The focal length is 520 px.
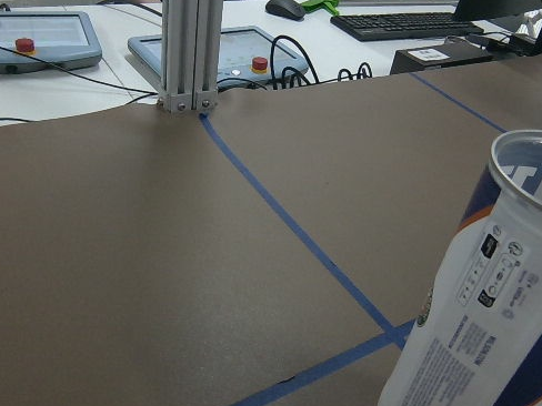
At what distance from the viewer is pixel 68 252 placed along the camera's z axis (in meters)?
0.42

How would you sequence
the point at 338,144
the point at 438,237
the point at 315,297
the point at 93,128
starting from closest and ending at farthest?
the point at 315,297 < the point at 438,237 < the point at 93,128 < the point at 338,144

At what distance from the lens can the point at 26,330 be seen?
36.3 cm

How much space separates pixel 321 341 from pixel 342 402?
5.0cm

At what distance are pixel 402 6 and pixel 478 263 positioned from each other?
1.52 meters

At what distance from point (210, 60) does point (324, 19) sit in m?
0.83

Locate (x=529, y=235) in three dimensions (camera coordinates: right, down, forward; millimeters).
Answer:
(97, 12, 191)

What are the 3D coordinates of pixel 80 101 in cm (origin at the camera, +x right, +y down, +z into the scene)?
(-30.3, -16.2, 82.2)

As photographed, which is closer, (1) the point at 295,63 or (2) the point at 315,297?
(2) the point at 315,297

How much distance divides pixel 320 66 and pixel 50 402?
35.21 inches

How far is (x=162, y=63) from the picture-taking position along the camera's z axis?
60.3 cm

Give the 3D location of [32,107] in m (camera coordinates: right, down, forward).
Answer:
(-0.363, -0.147, 0.789)

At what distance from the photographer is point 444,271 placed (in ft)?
0.79

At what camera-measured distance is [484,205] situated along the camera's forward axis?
8.24 inches

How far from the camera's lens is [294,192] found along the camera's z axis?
0.53 metres

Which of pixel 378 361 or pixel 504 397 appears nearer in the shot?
pixel 504 397

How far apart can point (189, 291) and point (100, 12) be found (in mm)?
947

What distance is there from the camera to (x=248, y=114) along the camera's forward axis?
0.65 meters

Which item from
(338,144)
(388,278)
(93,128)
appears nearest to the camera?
(388,278)

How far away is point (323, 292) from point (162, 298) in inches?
5.08

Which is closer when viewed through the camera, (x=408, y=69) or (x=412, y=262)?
(x=412, y=262)

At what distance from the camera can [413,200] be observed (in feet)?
1.81

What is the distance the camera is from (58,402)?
325mm
